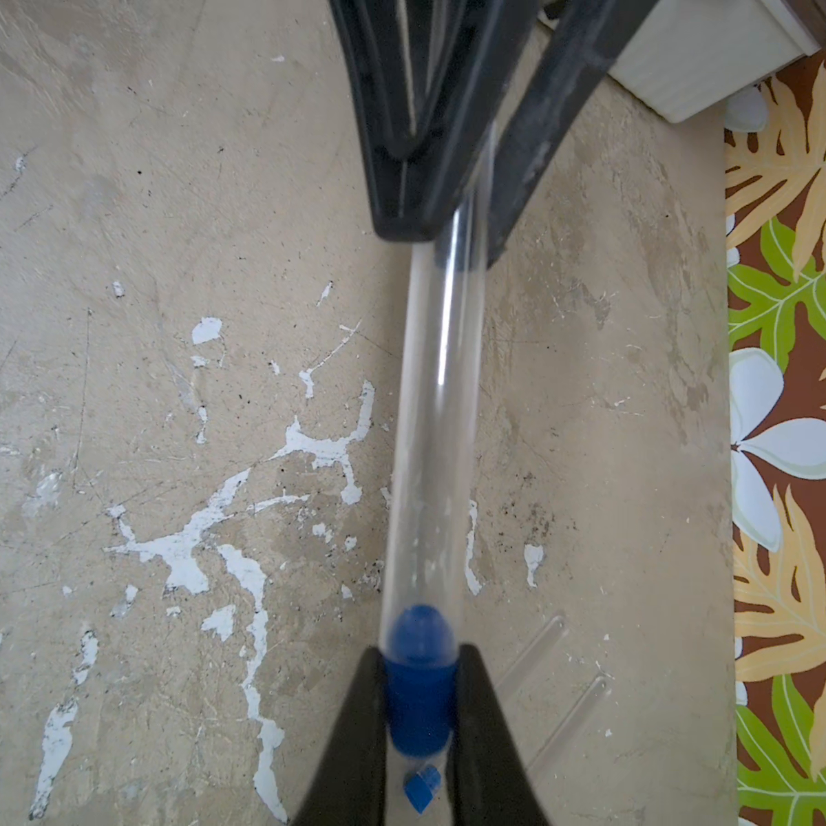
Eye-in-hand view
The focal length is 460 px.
the blue stopper @ <422, 678> - width (cm) ... 1.2
